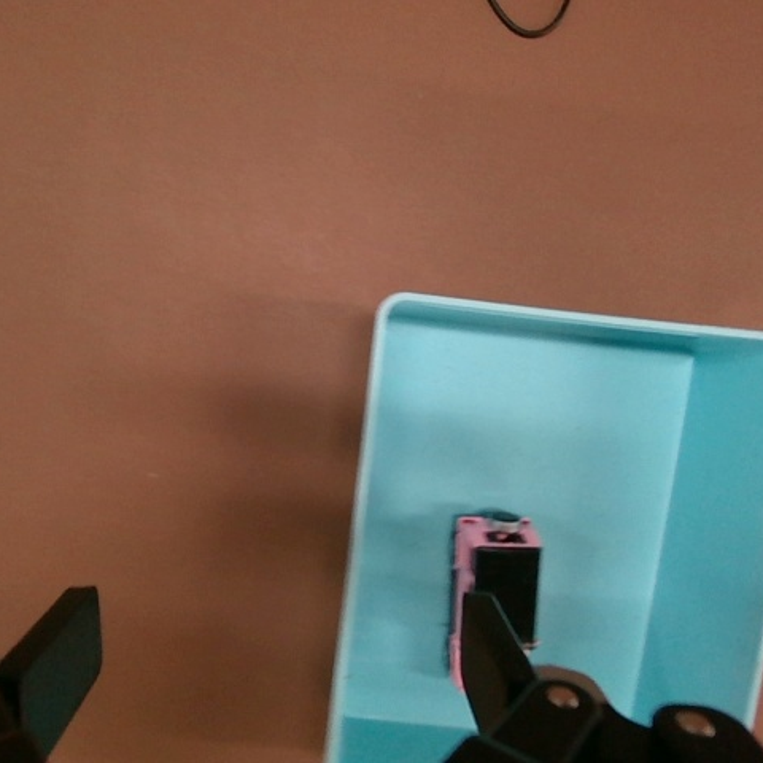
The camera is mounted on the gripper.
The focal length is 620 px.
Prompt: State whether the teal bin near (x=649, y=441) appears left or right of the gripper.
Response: right

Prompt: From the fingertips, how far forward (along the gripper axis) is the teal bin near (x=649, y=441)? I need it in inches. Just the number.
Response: 10.5

